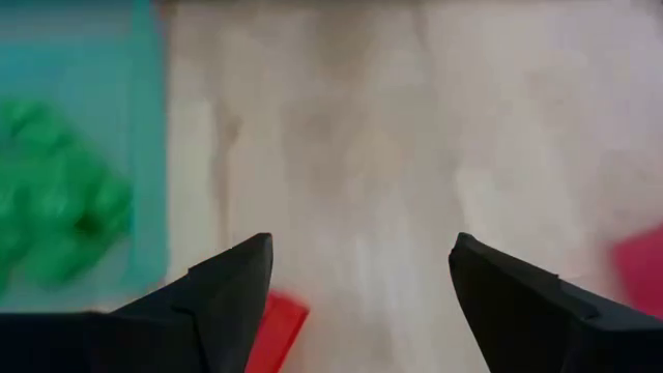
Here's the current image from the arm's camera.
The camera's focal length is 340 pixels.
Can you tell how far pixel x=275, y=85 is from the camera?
Depth: 29.4 cm.
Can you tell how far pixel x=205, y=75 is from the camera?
Depth: 29.2 cm.
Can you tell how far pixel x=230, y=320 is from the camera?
Depth: 7.2 cm.
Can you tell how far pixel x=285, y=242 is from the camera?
Depth: 24.8 cm.
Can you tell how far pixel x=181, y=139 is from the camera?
Depth: 27.1 cm.
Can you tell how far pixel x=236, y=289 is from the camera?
Depth: 7.5 cm.
